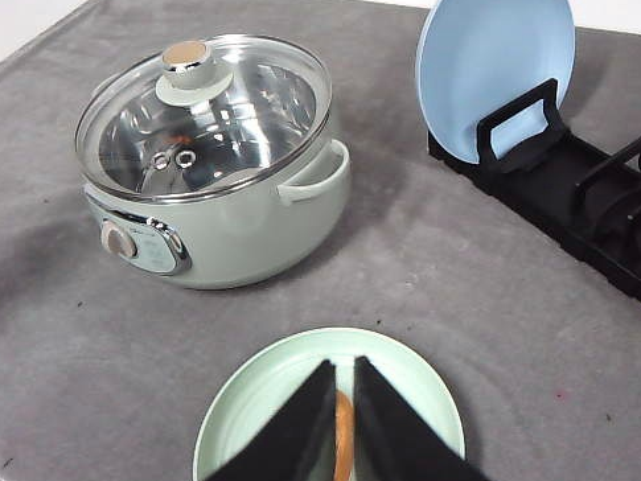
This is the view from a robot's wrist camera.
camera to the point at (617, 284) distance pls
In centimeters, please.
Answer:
52.0 cm
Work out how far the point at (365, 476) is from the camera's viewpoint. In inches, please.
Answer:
3.9 in
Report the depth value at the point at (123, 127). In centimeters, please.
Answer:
58.6 cm
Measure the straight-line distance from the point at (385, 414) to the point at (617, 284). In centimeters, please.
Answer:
49.2 cm
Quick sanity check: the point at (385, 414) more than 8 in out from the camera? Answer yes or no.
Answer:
no
